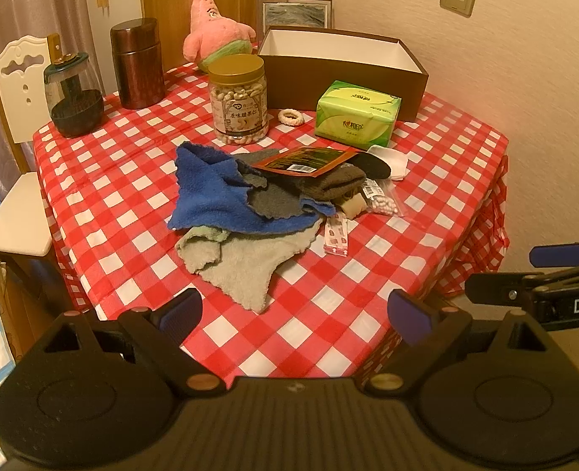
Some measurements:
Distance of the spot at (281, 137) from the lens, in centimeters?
54.5
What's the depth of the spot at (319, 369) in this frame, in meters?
0.295
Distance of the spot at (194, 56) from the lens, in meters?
0.636
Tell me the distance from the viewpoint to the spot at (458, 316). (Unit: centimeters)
8.6
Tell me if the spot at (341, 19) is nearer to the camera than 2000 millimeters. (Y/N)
Y
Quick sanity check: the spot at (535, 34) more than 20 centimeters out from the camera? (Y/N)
Y
